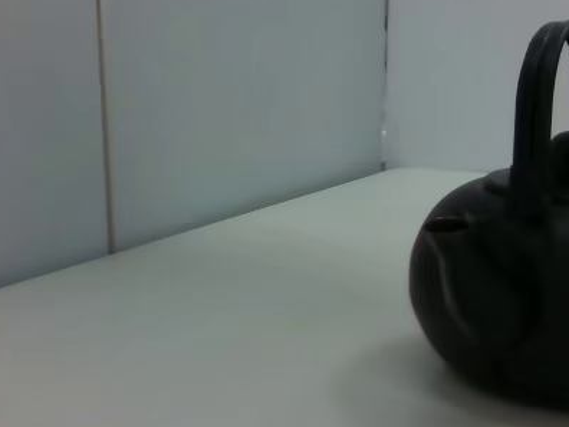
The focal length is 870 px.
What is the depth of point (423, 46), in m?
0.90
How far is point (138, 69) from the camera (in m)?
0.64
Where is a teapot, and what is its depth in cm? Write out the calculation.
Pixel: (538, 299)
Endpoints: (530, 40), (530, 406)
Apparent span = 406 - 40 = 366 px
Actual span ≈ 15.0 cm
Distance = focal length × actual span / apparent span = 870 × 15.0 / 366 = 35.7 cm
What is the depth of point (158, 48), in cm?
65.3
